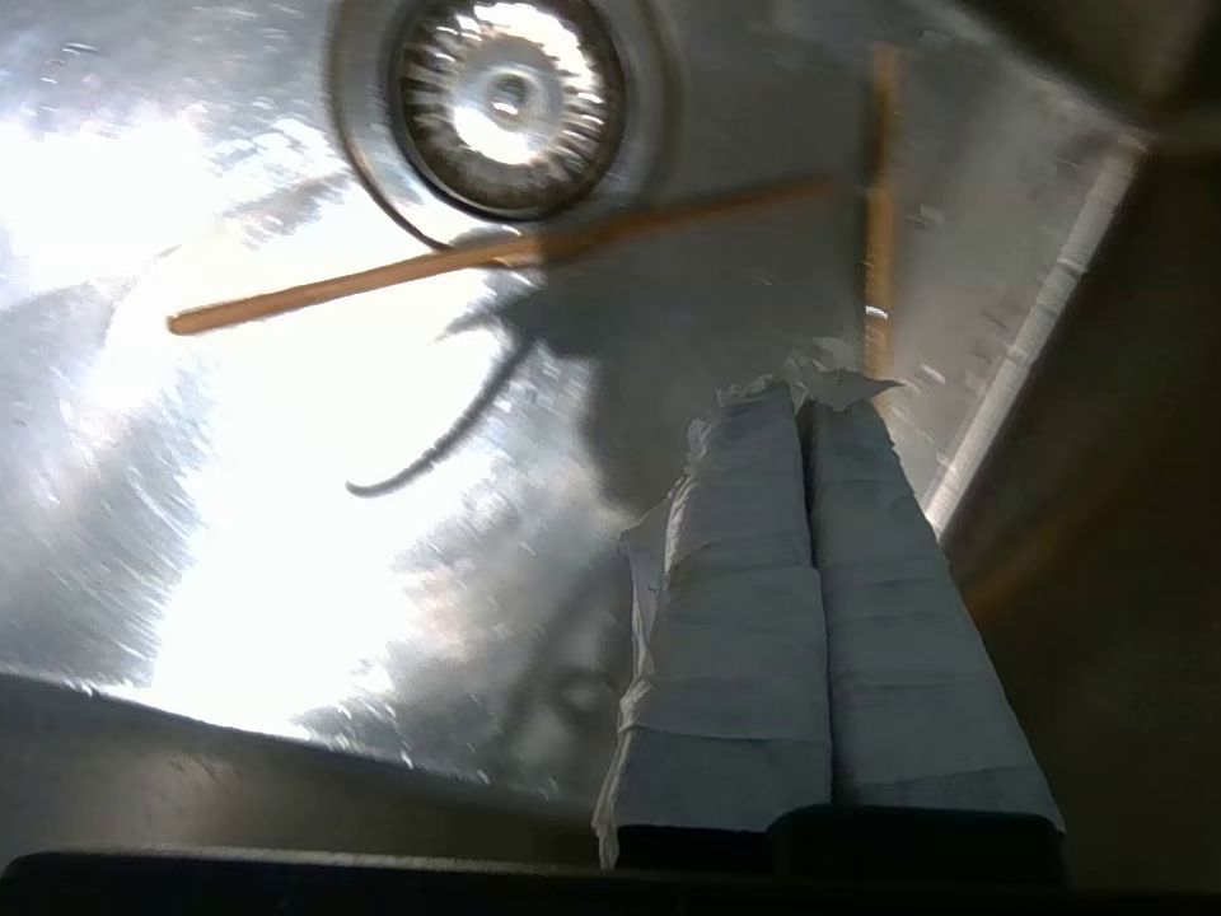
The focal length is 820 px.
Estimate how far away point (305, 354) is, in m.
0.296
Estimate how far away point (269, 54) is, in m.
0.276
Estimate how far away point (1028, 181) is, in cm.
34.2
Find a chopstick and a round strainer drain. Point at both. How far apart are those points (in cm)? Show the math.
Chopstick: at (555, 246), depth ≈ 30.8 cm
Round strainer drain: at (510, 87), depth ≈ 29.4 cm
Difference across the image ≈ 5.5 cm
Depth difference = 30.8 - 29.4 = 1.4 cm
Total distance = √(difference across the image² + depth difference²) = √(5.5² + 1.4²) = 5.7 cm
